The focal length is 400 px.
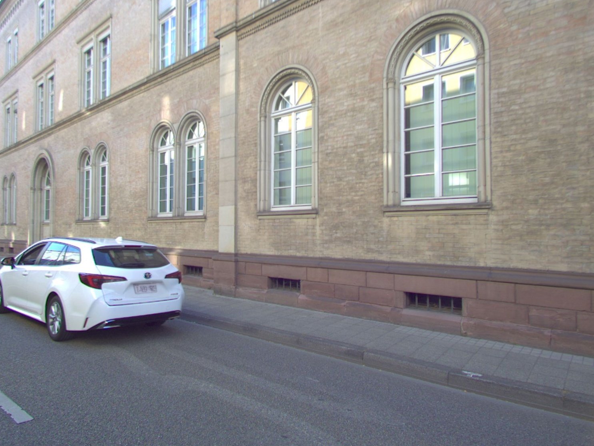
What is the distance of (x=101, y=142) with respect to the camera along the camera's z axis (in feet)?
44.8

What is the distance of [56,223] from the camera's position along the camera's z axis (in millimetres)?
16155

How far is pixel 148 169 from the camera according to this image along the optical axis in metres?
11.6

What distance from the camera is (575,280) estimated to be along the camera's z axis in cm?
511

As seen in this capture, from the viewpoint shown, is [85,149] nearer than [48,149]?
Yes

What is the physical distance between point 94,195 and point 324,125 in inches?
411

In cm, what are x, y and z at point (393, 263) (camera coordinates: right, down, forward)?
(151, 63, 654)

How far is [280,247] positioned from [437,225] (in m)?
3.05

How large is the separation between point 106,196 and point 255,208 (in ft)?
26.6

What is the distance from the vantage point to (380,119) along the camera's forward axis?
22.0ft

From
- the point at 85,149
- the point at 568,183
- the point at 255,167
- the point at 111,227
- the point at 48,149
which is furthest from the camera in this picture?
the point at 48,149

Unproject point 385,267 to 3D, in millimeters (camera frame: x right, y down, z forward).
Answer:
(1396, 685, 6548)

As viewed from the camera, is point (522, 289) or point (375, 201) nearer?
point (522, 289)

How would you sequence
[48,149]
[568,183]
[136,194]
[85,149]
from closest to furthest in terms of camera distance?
[568,183] → [136,194] → [85,149] → [48,149]

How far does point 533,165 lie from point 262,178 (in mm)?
4736

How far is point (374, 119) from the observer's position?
6782 mm

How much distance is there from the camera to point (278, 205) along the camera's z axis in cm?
834

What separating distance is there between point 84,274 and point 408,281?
15.3 feet

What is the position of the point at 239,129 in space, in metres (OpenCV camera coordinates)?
(-1.28, -2.01, 8.76)

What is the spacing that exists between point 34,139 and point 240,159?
14900 millimetres

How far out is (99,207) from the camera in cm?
1417

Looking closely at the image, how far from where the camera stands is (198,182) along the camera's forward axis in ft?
34.5

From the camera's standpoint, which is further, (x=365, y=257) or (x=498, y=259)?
(x=365, y=257)
